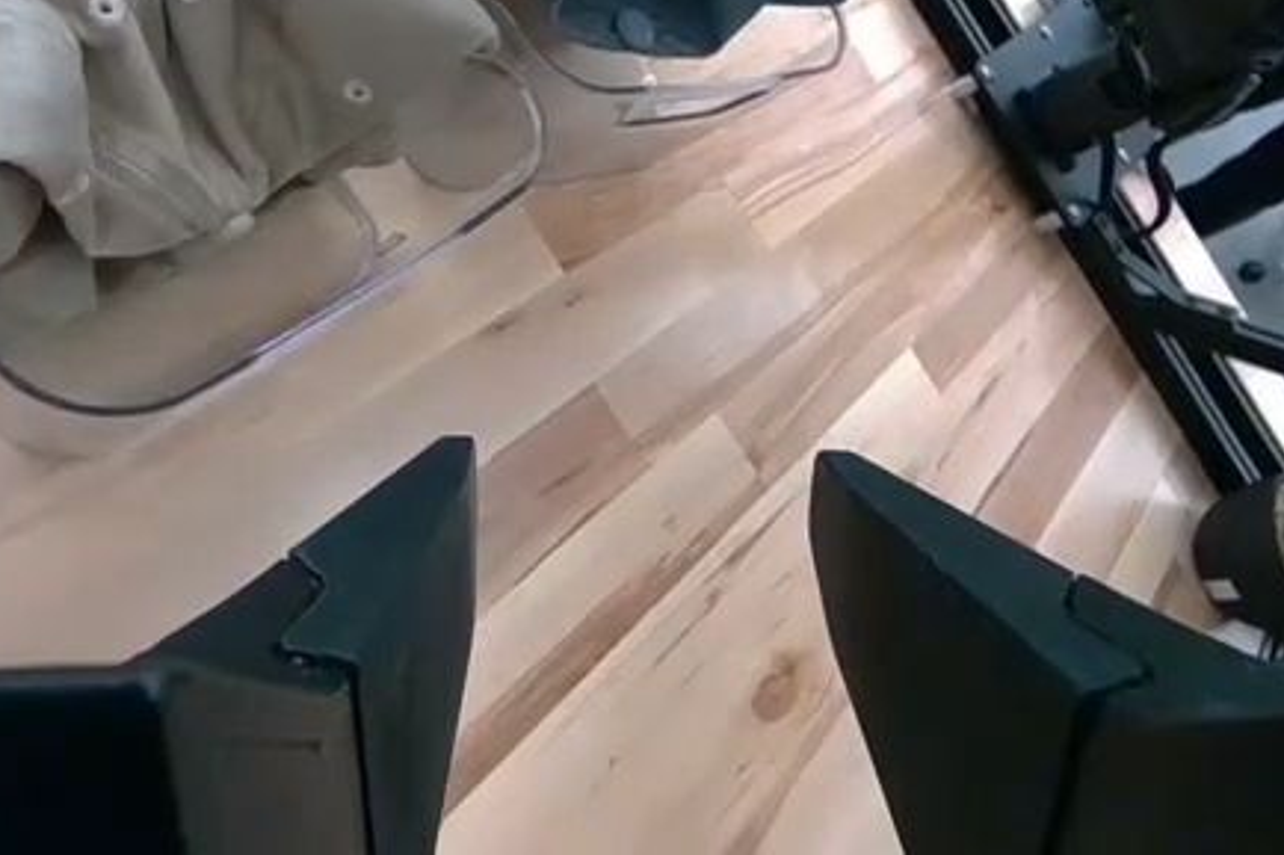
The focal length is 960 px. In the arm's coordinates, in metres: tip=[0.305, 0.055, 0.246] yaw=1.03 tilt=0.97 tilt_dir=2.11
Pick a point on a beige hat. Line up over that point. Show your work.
Beige hat: pixel (54, 31)
Where the gripper would land: (173, 691)
Gap right in the image ≈ -0.077 m
Gap up in the image ≈ 0.131 m
Image right, in the arm's axes = (cos(yaw), sin(yaw)) = (cos(1.03), sin(1.03)) = (0.515, 0.857)
Image up, in the arm's axes = (-sin(yaw), cos(yaw)) = (-0.857, 0.515)
Move = gap right · image right + gap up · image up = -0.077 · (0.515, 0.857) + 0.131 · (-0.857, 0.515) = (-0.152, 0.001) m
New position = tip + move = (0.305, 0.055) + (-0.152, 0.001) = (0.153, 0.056) m
Distance to move = √((-0.152)² + 0.001²) = 0.152 m
Lined up before moving (within 0.02 m)? 0.152 ≥ 0.02, so no
